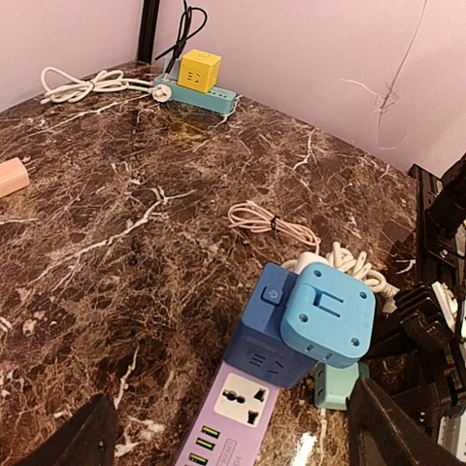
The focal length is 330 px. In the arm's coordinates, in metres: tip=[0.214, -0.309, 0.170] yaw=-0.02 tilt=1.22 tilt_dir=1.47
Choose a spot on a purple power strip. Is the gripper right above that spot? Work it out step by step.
Purple power strip: pixel (237, 442)
Spot straight below the gripper: (173, 462)
Offset right in the image ≈ 0.040 m
Offset up in the image ≈ 0.013 m
Image right, in the arm's axes = (cos(yaw), sin(yaw)) = (cos(-0.02), sin(-0.02)) = (1.000, -0.020)
Image up, in the arm's axes = (-sin(yaw), cos(yaw)) = (0.020, 1.000)
Move = offset right × image right + offset up × image up = 0.040 × (1.000, -0.020) + 0.013 × (0.020, 1.000) = (0.040, 0.012) m
Target = tip + move = (0.214, -0.309) + (0.040, 0.012) = (0.254, -0.297) m
Distance to move = √(0.040² + 0.012²) = 0.042 m
Lined up (within 0.02 m)? 0.042 ≥ 0.02, so no
